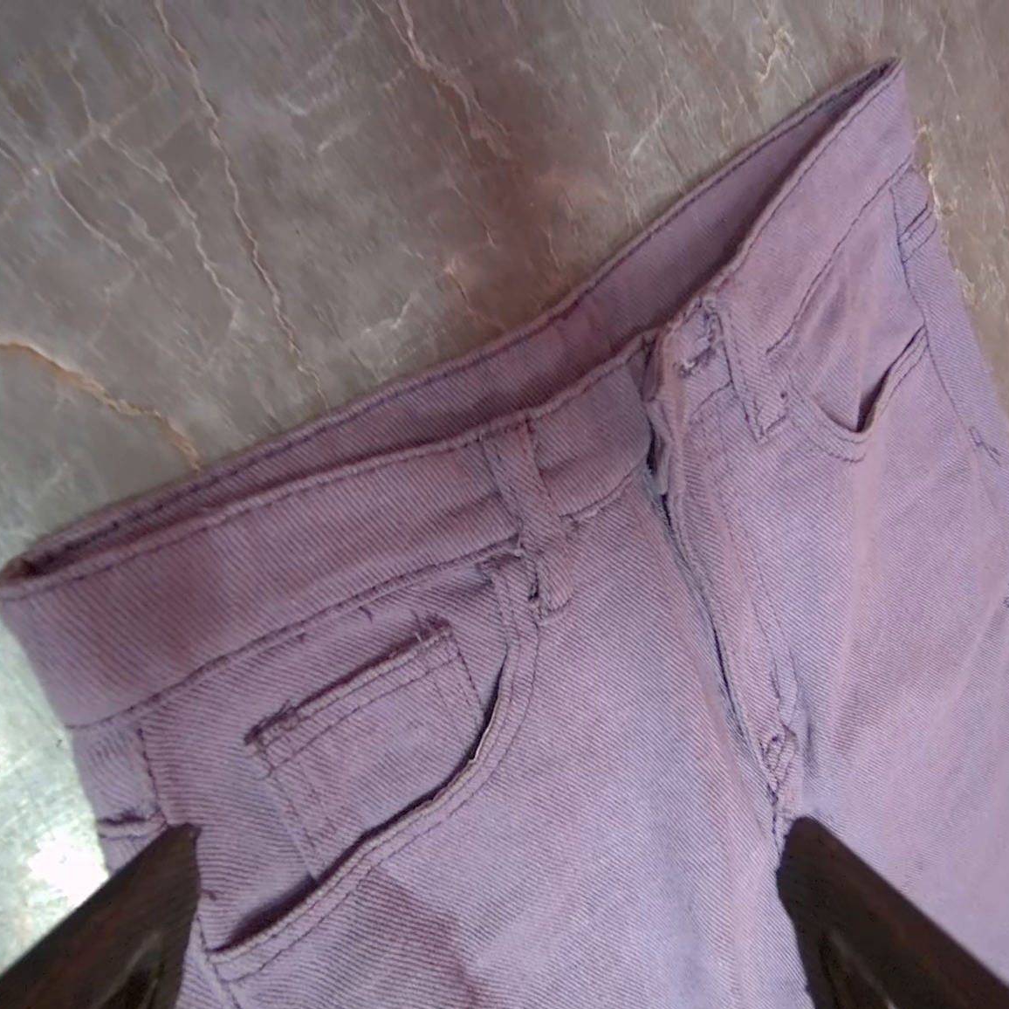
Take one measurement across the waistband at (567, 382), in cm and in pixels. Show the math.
Physical span: about 28.2 cm
Edges: (41, 681), (856, 218)
Apparent span = sqrt((856 - 41)^2 + (681 - 218)^2) = 937 px
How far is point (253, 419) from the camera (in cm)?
14.5
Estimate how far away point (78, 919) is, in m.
0.074
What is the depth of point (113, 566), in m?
0.128
